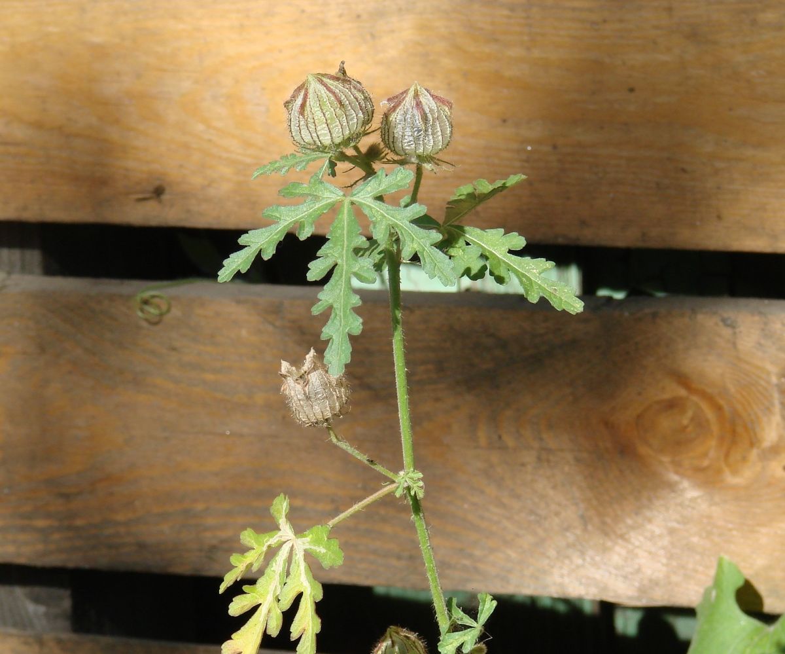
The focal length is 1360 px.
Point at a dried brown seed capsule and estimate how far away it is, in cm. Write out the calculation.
Position in the image: (329, 112)
Edges: (289, 128), (369, 95)
Apparent span = sqrt((369 - 289)^2 + (128 - 95)^2) = 87 px
Actual span ≈ 1.9 cm
Depth = focal length * actual span / apparent span = 1360 * 1.9 / 87 = 29.7 cm
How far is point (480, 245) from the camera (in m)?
0.311
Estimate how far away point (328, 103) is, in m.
0.294
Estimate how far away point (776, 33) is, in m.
0.420
